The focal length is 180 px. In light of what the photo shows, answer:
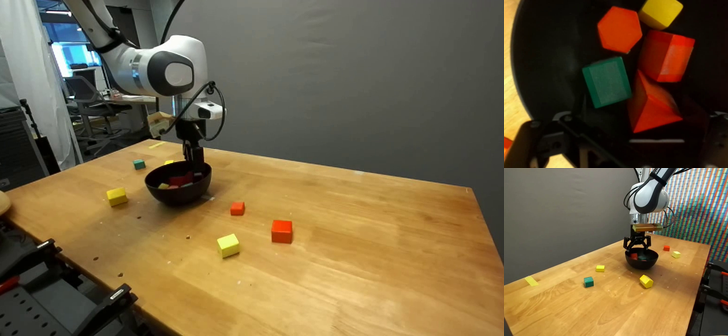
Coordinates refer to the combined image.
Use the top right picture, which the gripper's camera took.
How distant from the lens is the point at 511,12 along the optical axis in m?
0.171

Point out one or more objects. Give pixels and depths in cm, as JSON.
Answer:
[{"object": "red hexagon", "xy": [620, 29], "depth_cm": 15.0}, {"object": "red block", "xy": [668, 57], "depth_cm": 14.9}, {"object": "yellow block", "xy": [662, 10], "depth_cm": 15.3}, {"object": "red wedge", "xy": [654, 114], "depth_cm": 14.9}]

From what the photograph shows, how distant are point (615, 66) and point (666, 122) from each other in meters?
0.063

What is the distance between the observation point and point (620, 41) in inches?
6.02

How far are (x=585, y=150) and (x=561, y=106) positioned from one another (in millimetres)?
82

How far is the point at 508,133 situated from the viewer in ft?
0.661

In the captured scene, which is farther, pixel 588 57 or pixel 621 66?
pixel 588 57

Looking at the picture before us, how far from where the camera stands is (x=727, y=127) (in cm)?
10.5

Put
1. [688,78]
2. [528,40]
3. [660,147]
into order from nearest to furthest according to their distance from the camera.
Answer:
[660,147] → [528,40] → [688,78]

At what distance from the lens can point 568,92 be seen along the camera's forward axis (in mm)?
174

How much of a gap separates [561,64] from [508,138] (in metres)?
0.116

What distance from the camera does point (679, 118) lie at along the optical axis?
15.2cm

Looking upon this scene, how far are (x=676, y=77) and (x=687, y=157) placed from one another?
82 millimetres

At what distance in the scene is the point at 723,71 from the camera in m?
0.154

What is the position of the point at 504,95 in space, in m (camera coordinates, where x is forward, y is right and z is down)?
(0.190, -0.122, 0.013)

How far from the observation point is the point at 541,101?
14.5 cm

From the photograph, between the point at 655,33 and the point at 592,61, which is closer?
the point at 655,33

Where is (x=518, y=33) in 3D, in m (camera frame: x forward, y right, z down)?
(0.117, -0.065, -0.034)
